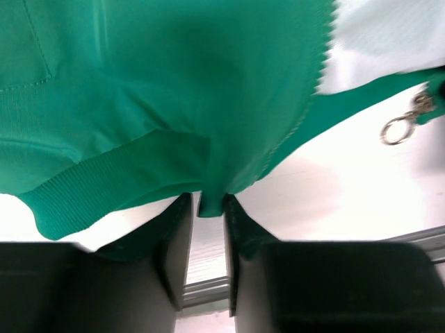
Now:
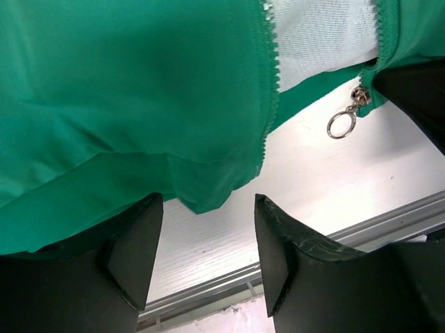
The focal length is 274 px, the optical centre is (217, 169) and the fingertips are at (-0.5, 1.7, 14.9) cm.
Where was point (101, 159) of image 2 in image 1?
[155, 135]
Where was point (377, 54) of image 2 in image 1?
out of view
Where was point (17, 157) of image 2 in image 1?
[81, 125]
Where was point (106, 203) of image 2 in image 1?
[152, 181]
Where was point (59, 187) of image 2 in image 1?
[113, 159]
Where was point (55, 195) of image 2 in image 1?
[109, 167]
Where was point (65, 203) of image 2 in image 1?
[116, 176]
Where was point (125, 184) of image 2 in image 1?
[172, 164]
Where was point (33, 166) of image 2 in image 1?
[93, 136]
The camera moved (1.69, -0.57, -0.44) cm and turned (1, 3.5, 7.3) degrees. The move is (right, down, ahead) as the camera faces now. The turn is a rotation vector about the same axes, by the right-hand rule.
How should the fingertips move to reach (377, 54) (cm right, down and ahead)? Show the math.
Match in image 1: out of view, so can't triangulate
Depth ≈ 14.3 cm
Right of the camera ≈ 8.5 cm
Down from the camera ≈ -6.1 cm
From the fingertips = (right, down, depth) − fingertips = (8.5, -6.1, 14.3) − (-0.5, 1.7, 14.9) = (9.0, -7.8, -0.6) cm
Would closing now pinch that exact spot? no
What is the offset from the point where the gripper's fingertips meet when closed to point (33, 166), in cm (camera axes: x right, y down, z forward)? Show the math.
Match in image 1: (93, 136)
Lens distortion: too large to triangulate
Depth ≈ 14.0 cm
Right of the camera = (x − centre x) × depth / focal length = (33 − 217) × 14.0 / 274 = -9.4 cm
Down from the camera = (y − centre y) × depth / focal length = (166 − 169) × 14.0 / 274 = -0.2 cm
From the fingertips = (right, down, depth) − fingertips = (-9.4, -0.2, 14.0) − (-0.5, 1.7, 14.9) = (-8.9, -1.9, -0.9) cm
Would closing now pinch that exact spot? no
